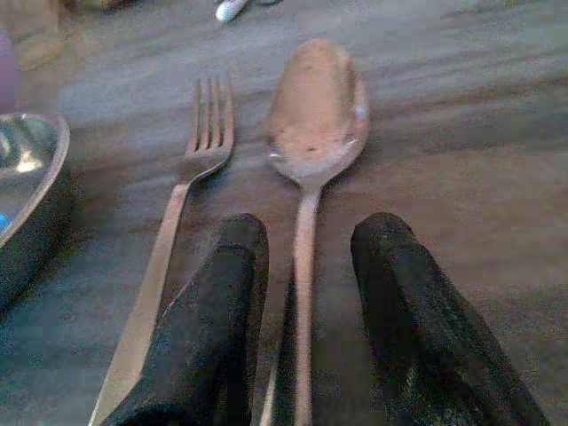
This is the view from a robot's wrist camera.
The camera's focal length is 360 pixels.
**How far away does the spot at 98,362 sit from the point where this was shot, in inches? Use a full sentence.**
Relative to the camera, the spot at 98,362 sits at a depth of 4.2 in.

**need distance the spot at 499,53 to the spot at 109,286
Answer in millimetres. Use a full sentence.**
The segment joining the spot at 499,53 and the spot at 109,286 has a length of 177 mm.

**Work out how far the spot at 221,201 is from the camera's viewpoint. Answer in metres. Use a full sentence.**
From the lens, the spot at 221,201 is about 0.136 m away.

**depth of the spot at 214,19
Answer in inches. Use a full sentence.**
Relative to the camera, the spot at 214,19 sits at a depth of 10.4 in.

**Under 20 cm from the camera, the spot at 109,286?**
yes

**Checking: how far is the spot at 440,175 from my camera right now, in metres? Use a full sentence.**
Relative to the camera, the spot at 440,175 sits at a depth of 0.118 m.

